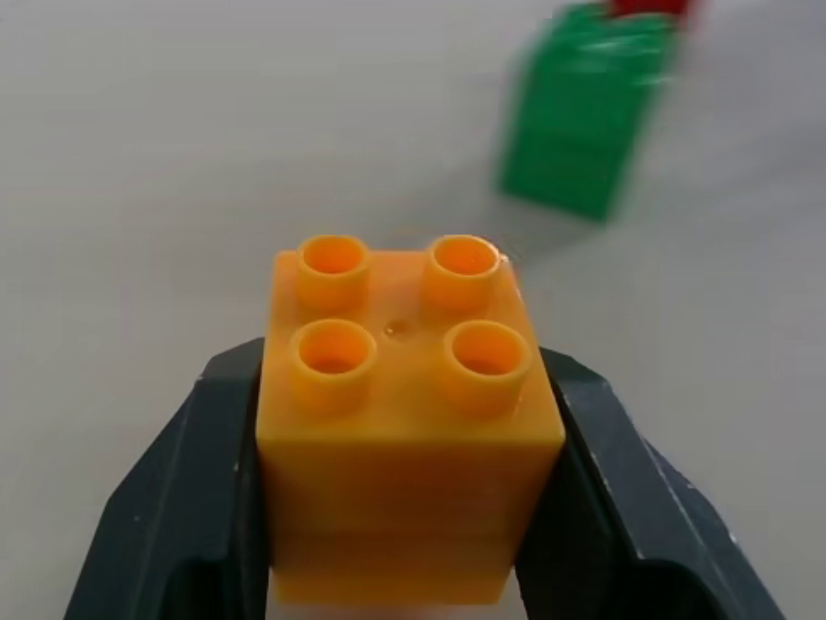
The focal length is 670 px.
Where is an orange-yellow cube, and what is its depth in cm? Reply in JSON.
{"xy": [413, 435], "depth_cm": 6.7}
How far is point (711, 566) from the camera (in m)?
0.059
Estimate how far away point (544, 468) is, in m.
0.069
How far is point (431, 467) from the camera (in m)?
0.069
